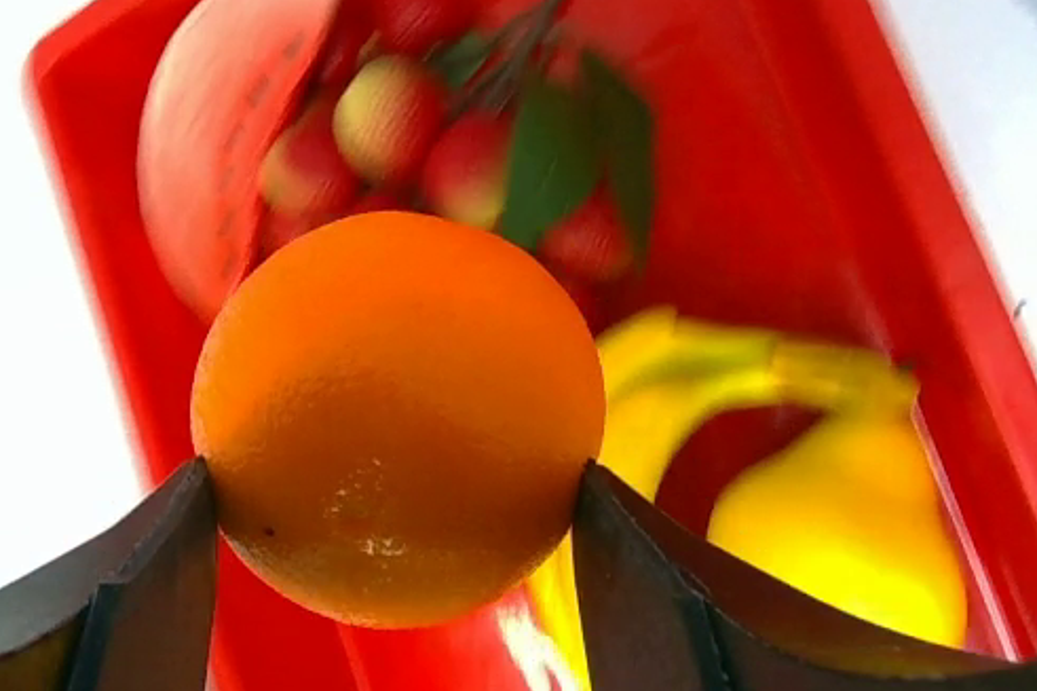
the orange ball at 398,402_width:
7 cm
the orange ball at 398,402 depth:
13 cm
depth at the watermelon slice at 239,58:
32 cm
